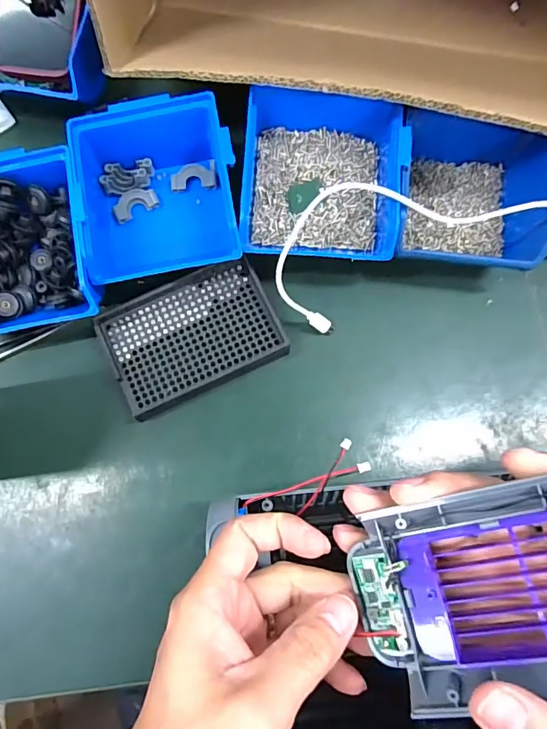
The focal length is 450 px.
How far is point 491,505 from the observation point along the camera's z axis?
0.664 ft

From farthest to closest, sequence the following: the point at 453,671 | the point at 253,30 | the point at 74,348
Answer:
the point at 253,30 > the point at 74,348 > the point at 453,671

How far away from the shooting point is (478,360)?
0.38m

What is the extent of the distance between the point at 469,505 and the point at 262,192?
0.955 feet

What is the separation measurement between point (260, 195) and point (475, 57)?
20.8 centimetres

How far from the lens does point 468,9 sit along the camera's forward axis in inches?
16.72

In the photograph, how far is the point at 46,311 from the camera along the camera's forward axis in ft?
1.22

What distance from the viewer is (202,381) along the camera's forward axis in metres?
0.36

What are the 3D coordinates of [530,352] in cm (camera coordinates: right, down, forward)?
(20.4, -0.8, 38.5)

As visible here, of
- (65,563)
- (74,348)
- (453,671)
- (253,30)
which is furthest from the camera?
(253,30)

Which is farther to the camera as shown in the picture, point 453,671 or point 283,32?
point 283,32

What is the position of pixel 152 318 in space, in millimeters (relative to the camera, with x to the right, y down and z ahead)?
(-101, -37, 370)

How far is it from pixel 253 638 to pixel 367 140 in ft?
1.24

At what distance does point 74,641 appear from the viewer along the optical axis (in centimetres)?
31.8

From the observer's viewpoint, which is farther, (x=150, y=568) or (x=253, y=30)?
(x=253, y=30)

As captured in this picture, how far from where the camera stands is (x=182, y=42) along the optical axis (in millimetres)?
391

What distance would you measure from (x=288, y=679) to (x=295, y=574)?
0.06 m

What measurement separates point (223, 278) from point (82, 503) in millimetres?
215

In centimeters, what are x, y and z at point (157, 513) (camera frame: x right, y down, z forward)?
(-9.3, 12.0, 35.0)

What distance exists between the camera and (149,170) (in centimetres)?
39.6

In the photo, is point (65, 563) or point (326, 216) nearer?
point (65, 563)

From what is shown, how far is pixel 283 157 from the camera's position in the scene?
39.3 cm

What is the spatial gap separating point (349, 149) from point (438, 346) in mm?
180
